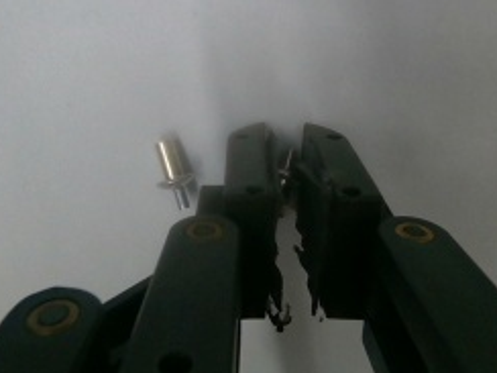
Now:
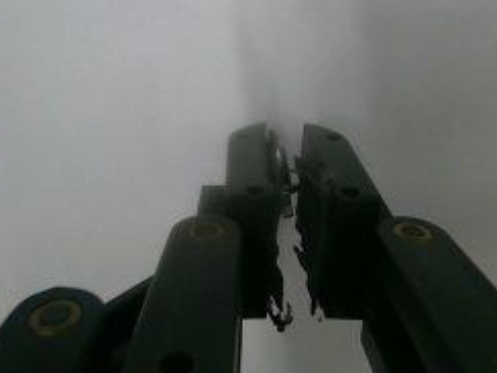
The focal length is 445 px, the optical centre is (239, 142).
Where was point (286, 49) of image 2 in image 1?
[213, 50]
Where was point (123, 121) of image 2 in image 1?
[42, 145]
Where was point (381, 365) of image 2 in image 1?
on the gripper
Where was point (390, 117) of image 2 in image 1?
[340, 115]
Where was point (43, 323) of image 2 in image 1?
on the gripper
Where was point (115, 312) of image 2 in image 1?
on the gripper
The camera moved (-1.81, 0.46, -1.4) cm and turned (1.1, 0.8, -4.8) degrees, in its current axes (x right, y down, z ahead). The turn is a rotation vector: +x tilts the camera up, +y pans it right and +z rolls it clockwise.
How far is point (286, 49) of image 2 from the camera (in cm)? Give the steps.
Same point in image 1: (213, 50)
Lens distortion: small
Without the rotation = (213, 50) rotated by (-1.1, -0.8, 4.8) degrees = (214, 57)
Parallax in x = 214 - 286 = -72 px
Pixels from centre = 214 - 239 = -25 px
Depth = (focal length × move right - pixels from centre × move ahead) / parallax = (445 × (-1.81) - (-25) × (-1.4)) / (-72) = (-805.45 - 35) / (-72) = -840.45 / (-72) = 11.7 cm
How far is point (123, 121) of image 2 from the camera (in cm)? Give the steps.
Same point in image 1: (42, 145)
Lens distortion: small
Without the rotation = (42, 145) rotated by (-1.1, -0.8, 4.8) degrees = (35, 137)
Parallax in x = 35 - 123 = -88 px
Pixels from centre = 35 - 239 = -204 px
Depth = (focal length × move right - pixels from centre × move ahead) / parallax = (445 × (-1.81) - (-204) × (-1.4)) / (-88) = (-805.45 - 285.6) / (-88) = -1091.05 / (-88) = 12.4 cm
